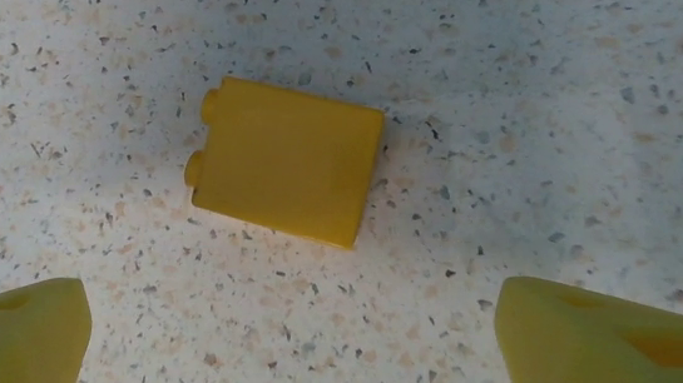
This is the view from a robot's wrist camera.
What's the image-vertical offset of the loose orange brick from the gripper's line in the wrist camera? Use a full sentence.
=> From the hand camera's perspective, the loose orange brick is offset from the gripper centerline by 0.6 inches up.
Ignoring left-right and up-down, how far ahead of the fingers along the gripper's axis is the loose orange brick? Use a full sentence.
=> The fingertips would come level with the loose orange brick after a forward move of 1.1 inches.
